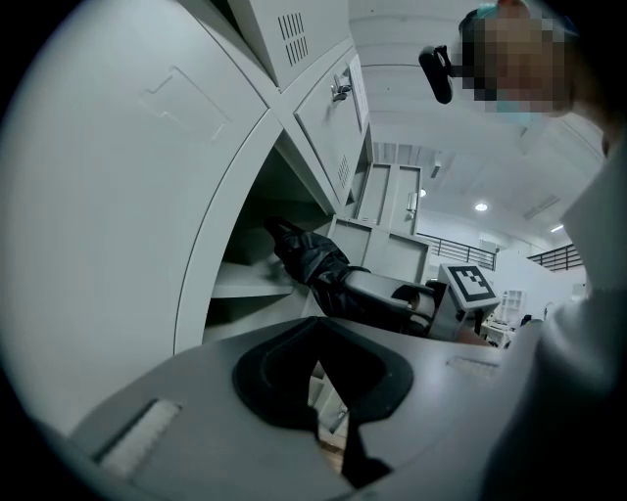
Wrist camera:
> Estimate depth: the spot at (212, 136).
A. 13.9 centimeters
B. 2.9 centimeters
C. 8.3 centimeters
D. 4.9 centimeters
C
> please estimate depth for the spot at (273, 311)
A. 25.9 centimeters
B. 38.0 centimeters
B
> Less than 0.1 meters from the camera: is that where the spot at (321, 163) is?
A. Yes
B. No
B
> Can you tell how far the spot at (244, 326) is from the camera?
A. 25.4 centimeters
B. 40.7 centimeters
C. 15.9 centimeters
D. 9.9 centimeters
B
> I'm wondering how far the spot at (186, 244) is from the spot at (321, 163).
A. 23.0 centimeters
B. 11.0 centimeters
A
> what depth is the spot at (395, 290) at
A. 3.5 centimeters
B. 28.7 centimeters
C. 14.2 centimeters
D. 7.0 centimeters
C
